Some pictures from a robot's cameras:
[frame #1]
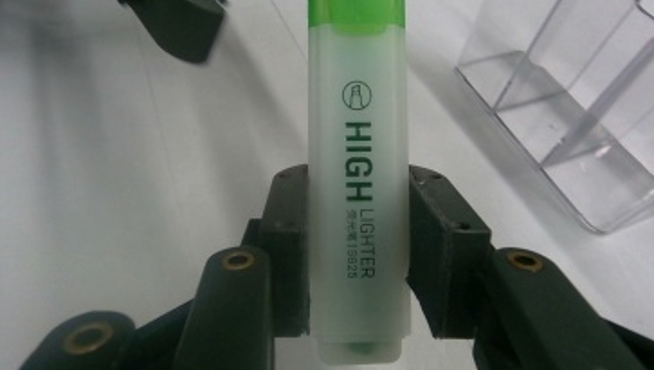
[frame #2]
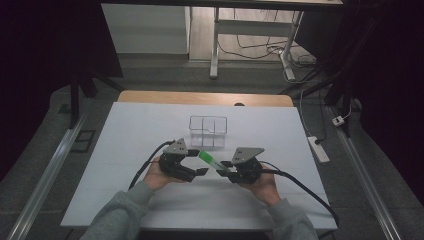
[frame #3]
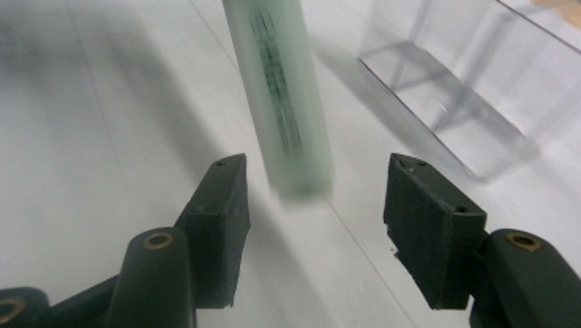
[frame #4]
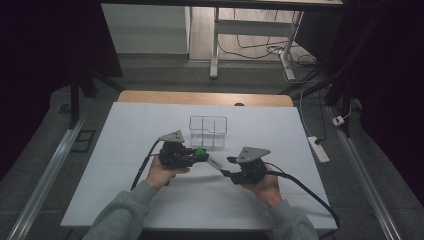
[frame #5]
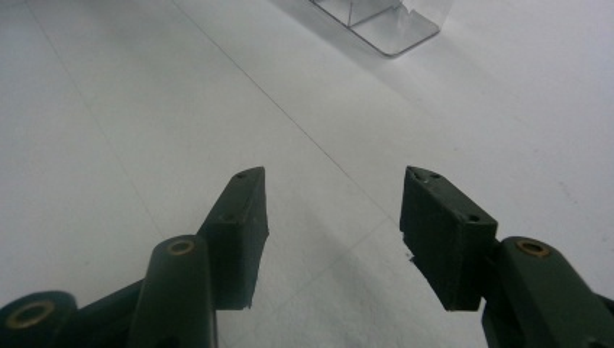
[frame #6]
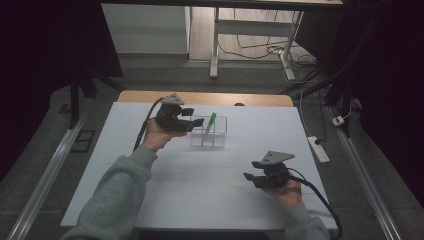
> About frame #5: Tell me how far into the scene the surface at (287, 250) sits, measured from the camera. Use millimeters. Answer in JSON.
{"estimate_mm": 147}
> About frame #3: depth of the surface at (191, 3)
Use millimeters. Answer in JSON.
{"estimate_mm": 289}
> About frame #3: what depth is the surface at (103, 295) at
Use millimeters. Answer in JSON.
{"estimate_mm": 62}
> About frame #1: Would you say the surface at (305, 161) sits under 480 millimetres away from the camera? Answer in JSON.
{"estimate": true}
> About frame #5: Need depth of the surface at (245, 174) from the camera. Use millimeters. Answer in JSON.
{"estimate_mm": 97}
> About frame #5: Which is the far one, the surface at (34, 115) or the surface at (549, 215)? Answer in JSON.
{"estimate": "surface at (34, 115)"}
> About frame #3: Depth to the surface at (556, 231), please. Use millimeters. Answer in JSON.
{"estimate_mm": 185}
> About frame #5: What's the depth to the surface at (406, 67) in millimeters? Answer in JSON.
{"estimate_mm": 214}
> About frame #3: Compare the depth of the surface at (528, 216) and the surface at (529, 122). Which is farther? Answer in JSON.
{"estimate": "surface at (528, 216)"}
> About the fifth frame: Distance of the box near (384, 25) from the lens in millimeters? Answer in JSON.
{"estimate_mm": 204}
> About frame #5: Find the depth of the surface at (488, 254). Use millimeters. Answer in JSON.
{"estimate_mm": 70}
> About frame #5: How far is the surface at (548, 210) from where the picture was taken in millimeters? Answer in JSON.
{"estimate_mm": 160}
